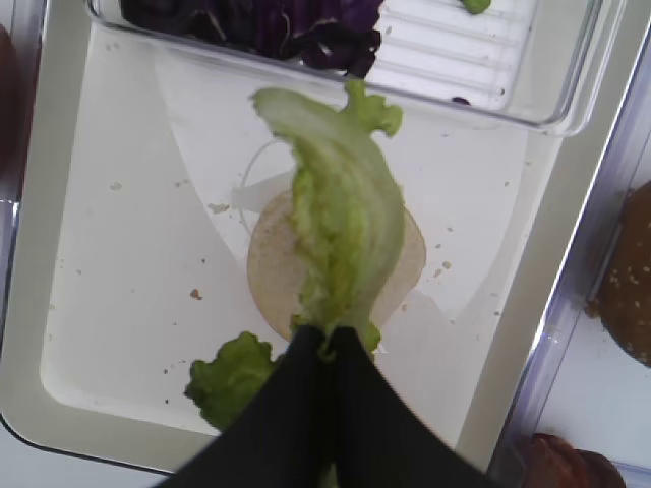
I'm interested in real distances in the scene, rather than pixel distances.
- distance from point column 210, row 354 to point column 409, row 56: 0.183m.
- point column 453, row 280 to point column 271, row 285 straight line: 0.096m.
- depth to point column 513, row 232: 0.258m.
- 3D distance between point column 28, row 201 and point column 513, row 232: 0.235m.
- distance camera to point column 210, row 354: 0.267m.
